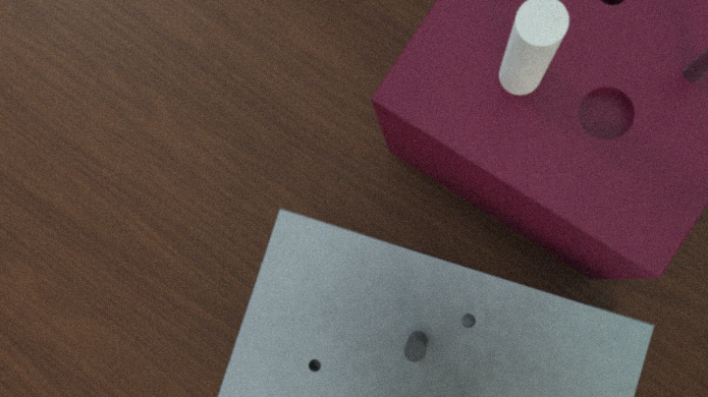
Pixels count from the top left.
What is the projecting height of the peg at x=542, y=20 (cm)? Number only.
3.0

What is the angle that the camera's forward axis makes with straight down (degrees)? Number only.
14

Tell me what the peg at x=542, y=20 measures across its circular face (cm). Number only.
1.2

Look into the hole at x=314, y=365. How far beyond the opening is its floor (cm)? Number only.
0.8

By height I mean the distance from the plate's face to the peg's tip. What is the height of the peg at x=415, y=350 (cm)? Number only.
2.6

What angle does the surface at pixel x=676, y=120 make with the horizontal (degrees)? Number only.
0

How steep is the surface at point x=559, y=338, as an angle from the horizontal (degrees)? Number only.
0

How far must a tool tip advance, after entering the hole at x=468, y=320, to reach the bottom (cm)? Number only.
0.6

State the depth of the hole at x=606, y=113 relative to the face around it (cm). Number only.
0.4

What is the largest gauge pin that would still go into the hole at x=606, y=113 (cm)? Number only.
1.5

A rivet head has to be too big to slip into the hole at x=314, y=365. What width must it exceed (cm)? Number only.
0.4

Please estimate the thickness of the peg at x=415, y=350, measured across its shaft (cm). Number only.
0.6

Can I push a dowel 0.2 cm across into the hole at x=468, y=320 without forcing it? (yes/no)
Yes

